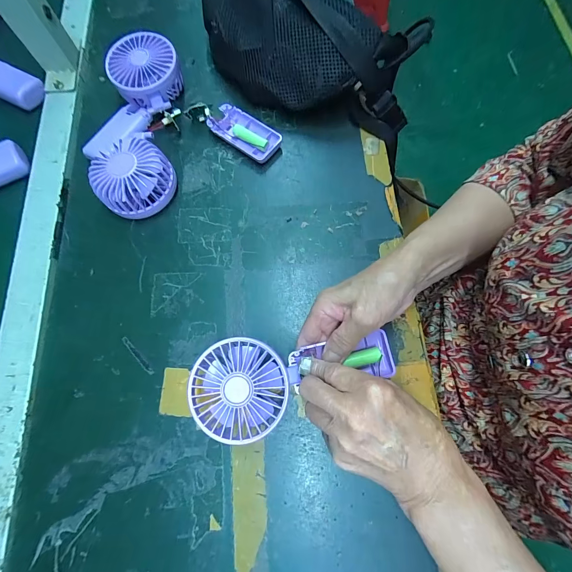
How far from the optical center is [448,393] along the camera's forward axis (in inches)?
11.89

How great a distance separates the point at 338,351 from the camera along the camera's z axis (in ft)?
0.855

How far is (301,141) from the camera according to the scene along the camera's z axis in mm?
379

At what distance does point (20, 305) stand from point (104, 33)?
41.3 centimetres

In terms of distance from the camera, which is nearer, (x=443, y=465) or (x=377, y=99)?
(x=443, y=465)

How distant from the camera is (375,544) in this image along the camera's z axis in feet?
0.834

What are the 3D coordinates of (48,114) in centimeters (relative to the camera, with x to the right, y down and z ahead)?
(-31.8, -22.9, 39.7)

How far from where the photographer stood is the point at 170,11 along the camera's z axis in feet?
1.536

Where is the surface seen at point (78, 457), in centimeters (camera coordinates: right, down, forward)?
(-19.7, 16.3, 28.2)

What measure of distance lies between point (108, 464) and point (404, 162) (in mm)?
1585

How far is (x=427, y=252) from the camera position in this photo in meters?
0.259

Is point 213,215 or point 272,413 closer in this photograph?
point 272,413

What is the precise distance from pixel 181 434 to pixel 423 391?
0.782ft

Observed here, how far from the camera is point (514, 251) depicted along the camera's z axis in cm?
22.8

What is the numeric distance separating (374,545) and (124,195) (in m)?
0.412

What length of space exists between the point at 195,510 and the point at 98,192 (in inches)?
13.08

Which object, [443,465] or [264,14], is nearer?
[443,465]

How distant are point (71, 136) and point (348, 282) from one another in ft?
1.313

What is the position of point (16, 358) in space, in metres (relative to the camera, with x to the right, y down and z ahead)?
(-0.275, 0.074, 0.303)

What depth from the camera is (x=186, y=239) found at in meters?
0.345

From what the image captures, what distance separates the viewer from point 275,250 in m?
0.337

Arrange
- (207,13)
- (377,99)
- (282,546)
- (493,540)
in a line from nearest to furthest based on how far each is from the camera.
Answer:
(493,540) < (282,546) < (377,99) < (207,13)

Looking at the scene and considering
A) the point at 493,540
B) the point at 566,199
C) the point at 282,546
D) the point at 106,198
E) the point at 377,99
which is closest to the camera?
the point at 493,540
